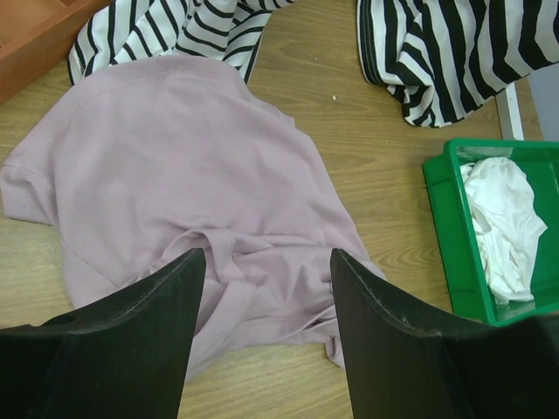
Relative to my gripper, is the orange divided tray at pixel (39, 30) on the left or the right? Left
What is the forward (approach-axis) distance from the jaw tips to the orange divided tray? ~8.1 inches
